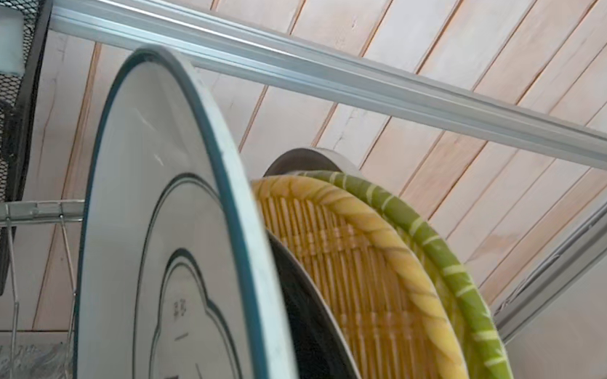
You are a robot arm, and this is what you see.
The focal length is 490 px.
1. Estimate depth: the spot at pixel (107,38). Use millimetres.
317 mm
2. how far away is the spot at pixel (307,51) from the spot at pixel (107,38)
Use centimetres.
15.2 cm
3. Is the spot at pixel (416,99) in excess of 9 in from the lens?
yes
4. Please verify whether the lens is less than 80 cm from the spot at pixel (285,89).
yes
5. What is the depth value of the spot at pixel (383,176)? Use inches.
21.5 in
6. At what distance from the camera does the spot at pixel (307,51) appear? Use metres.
0.389 m
